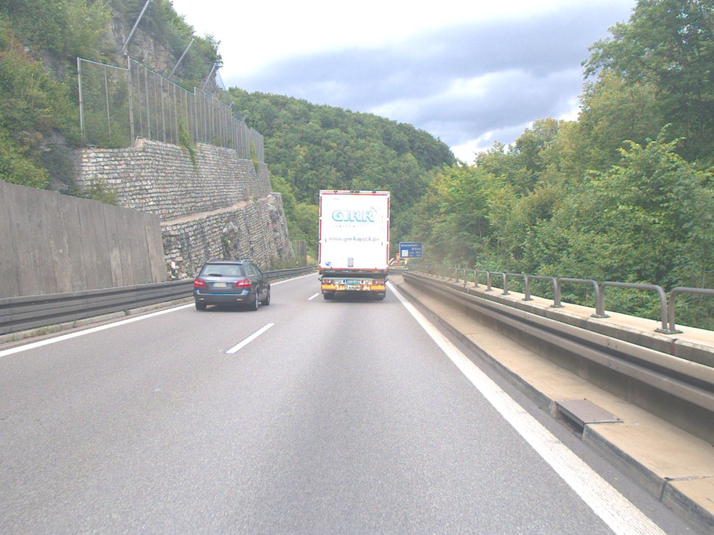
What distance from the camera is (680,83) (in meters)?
36.6

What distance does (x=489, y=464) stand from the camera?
5.93 metres

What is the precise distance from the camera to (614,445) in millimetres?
6270

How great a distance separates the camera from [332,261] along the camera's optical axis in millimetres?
27461

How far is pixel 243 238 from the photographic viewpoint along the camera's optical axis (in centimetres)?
4855

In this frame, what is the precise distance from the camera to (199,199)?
40829mm

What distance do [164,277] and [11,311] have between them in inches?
515

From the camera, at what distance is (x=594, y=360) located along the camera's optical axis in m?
9.00

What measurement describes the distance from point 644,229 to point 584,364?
1922cm

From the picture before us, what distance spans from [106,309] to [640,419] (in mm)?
15877

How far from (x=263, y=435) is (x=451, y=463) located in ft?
5.77

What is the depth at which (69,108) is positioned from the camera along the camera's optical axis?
28.3m

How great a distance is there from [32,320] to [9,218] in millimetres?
2226

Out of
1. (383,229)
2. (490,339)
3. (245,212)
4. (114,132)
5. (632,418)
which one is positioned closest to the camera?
(632,418)

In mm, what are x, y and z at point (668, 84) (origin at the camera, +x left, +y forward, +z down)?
(-14811, 37103, -8318)

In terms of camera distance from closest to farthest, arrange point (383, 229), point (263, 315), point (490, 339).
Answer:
point (490, 339)
point (263, 315)
point (383, 229)

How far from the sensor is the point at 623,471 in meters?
5.73

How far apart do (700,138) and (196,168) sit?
2668cm

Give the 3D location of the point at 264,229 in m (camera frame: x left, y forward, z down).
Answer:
(7.48, 63.11, -2.95)

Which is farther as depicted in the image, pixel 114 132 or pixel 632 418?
pixel 114 132

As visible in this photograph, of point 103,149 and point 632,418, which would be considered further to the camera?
point 103,149

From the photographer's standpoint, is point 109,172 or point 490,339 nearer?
point 490,339

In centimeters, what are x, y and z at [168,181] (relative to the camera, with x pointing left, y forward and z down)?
(840, 3481, -365)
